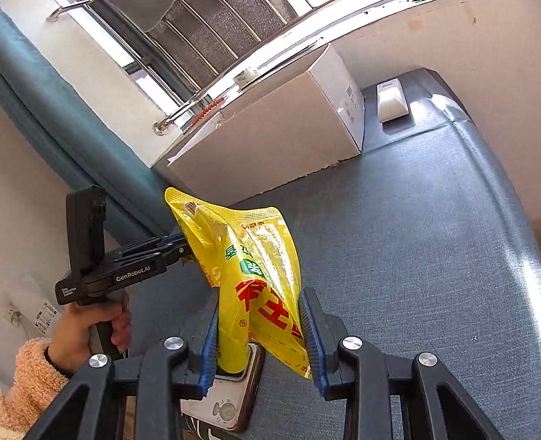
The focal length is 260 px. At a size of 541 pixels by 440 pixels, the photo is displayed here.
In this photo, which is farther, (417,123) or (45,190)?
(45,190)

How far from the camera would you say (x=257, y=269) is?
10.4 centimetres

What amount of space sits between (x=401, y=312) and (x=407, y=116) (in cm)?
26.2

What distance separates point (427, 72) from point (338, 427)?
0.53 meters

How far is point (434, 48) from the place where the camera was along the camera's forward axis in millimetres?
334

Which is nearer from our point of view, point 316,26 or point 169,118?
point 316,26

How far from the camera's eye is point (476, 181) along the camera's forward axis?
0.531 ft

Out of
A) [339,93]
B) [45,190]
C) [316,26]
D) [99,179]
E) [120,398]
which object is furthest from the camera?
[45,190]

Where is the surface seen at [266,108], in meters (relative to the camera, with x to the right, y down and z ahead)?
(-0.004, -0.131, 0.282)

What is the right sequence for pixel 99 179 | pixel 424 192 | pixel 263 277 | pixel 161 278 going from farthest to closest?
pixel 99 179 > pixel 161 278 > pixel 424 192 > pixel 263 277

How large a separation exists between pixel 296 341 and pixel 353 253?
0.393 ft

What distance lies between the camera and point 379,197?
22.8cm

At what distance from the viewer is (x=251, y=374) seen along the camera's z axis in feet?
0.55

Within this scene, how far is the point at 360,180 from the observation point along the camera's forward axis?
26.3cm

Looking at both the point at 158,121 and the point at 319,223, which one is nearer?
the point at 319,223

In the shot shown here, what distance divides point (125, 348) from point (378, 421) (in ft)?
0.92

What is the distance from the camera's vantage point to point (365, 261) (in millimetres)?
192

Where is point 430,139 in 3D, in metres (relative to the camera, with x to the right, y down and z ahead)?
(0.175, -0.088, 0.230)

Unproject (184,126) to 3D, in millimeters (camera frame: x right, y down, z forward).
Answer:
(-402, -448, 1111)

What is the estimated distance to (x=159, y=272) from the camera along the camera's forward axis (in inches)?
8.37

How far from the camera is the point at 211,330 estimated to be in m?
0.09

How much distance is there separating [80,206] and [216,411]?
0.21 m

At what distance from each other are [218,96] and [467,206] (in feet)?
4.18
